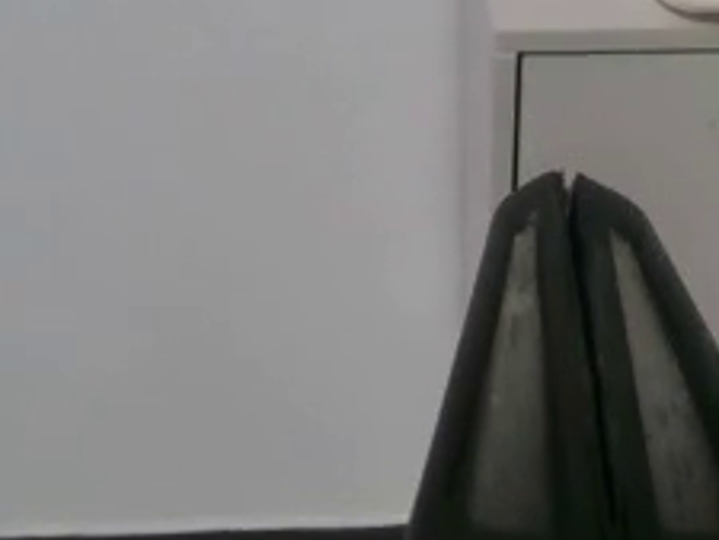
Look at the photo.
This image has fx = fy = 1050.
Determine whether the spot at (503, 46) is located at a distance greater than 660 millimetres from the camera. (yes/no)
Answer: No
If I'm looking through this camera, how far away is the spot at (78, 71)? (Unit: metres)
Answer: Approximately 0.65 metres
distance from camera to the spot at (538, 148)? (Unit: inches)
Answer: Approximately 15 inches
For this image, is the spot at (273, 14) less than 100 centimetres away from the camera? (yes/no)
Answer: Yes
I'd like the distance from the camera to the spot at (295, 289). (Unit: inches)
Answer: Approximately 30 inches
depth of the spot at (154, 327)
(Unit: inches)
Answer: Approximately 31 inches
